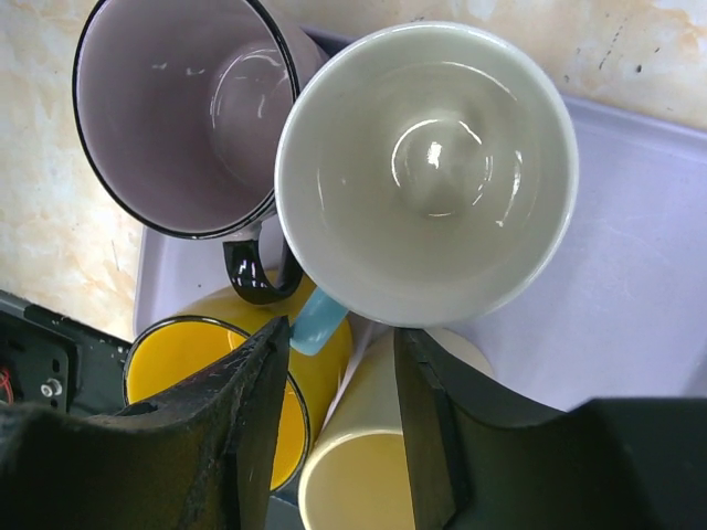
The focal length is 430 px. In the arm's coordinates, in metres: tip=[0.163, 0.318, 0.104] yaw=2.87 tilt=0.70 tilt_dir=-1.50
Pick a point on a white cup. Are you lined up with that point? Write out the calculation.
White cup: pixel (428, 162)
Going straight down, the gripper lands at: (389, 271)
Gap right in the image ≈ 0.021 m
Gap up in the image ≈ 0.057 m
Image right, in the arm's axes = (cos(yaw), sin(yaw)) = (cos(2.87), sin(2.87)) = (-0.963, 0.268)
Image up, in the arm's axes = (-sin(yaw), cos(yaw)) = (-0.268, -0.963)
Move = gap right × image right + gap up × image up = 0.021 × (-0.963, 0.268) + 0.057 × (-0.268, -0.963) = (-0.035, -0.049) m
Goal = tip + move = (0.163, 0.318) + (-0.035, -0.049) = (0.128, 0.269) m
Distance to move = √((-0.035)² + (-0.049)²) = 0.060 m
Lined up (within 0.02 m)? 0.060 ≥ 0.02, so no
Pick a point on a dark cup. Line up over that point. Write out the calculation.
Dark cup: pixel (188, 85)
Going straight down, the gripper lands at: (389, 271)
Gap right in the image ≈ -0.093 m
Gap up in the image ≈ 0.091 m
Image right, in the arm's axes = (cos(yaw), sin(yaw)) = (cos(2.87), sin(2.87)) = (-0.963, 0.268)
Image up, in the arm's axes = (-sin(yaw), cos(yaw)) = (-0.268, -0.963)
Move = gap right × image right + gap up × image up = -0.093 × (-0.963, 0.268) + 0.091 × (-0.268, -0.963) = (0.065, -0.113) m
Goal = tip + move = (0.163, 0.318) + (0.065, -0.113) = (0.228, 0.205) m
Distance to move = √(0.065² + (-0.113)²) = 0.130 m
Lined up before the move (within 0.02 m)? 0.130 ≥ 0.02, so no
